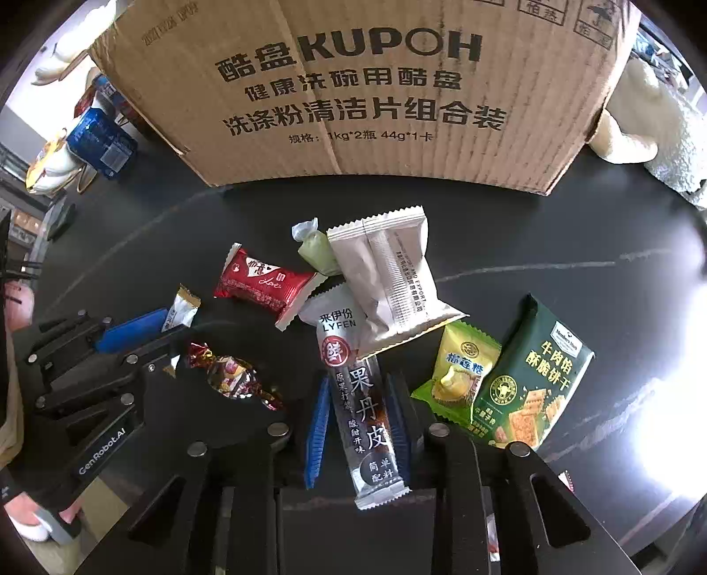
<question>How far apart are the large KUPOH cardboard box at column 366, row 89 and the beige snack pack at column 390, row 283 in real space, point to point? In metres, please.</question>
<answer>approximately 0.083 m</answer>
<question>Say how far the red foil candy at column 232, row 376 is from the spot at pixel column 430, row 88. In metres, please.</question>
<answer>approximately 0.156 m</answer>
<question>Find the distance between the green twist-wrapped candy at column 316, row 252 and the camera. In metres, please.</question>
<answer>approximately 0.133 m</answer>
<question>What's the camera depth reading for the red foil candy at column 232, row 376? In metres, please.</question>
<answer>approximately 0.121 m</answer>
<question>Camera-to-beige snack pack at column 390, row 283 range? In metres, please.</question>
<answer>approximately 0.111 m</answer>
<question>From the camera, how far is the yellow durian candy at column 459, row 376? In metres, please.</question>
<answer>approximately 0.107 m</answer>
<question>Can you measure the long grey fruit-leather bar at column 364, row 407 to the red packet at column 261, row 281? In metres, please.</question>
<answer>approximately 0.077 m</answer>
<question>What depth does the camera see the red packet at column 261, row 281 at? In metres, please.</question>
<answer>approximately 0.128 m</answer>
